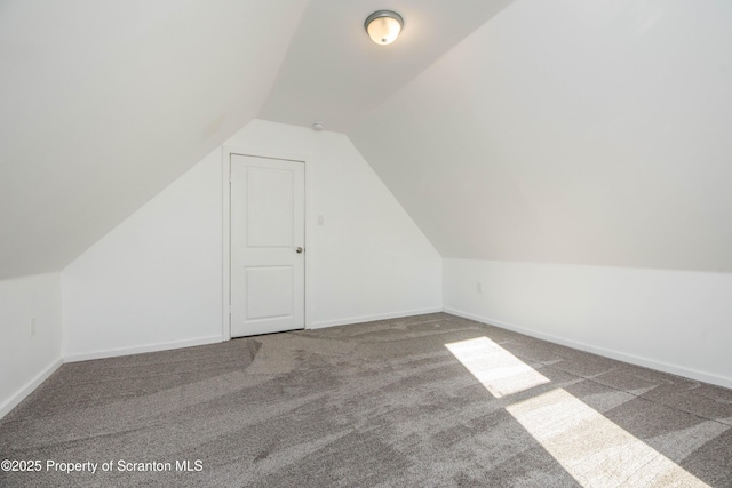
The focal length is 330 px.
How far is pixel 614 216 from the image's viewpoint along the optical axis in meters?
2.44

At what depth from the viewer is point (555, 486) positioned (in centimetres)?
130

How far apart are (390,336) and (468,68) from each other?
2.51 m

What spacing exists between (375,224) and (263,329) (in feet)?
5.93

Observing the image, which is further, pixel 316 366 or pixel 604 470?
pixel 316 366

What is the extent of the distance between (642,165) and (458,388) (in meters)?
1.82

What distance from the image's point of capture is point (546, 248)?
316cm

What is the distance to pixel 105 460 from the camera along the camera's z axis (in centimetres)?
148

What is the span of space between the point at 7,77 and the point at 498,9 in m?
2.20

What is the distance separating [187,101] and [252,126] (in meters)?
1.57

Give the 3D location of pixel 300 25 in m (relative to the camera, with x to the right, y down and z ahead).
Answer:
(-0.41, -1.36, 2.05)

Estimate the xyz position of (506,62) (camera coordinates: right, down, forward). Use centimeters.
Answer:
(90, -117, 212)

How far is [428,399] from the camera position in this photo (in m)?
2.03

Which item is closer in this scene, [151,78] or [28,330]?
[151,78]

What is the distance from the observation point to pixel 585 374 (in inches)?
94.9

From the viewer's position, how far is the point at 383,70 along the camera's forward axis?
2561 mm

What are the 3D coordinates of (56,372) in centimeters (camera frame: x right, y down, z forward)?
(-237, 98, 252)

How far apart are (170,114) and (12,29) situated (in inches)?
46.2

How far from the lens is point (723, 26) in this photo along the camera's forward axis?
1.43 m

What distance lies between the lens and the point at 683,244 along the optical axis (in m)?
2.26

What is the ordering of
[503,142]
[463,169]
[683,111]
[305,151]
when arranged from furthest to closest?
[305,151]
[463,169]
[503,142]
[683,111]

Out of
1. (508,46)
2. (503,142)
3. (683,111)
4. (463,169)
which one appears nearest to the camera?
(683,111)

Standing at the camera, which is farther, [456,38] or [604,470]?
[456,38]
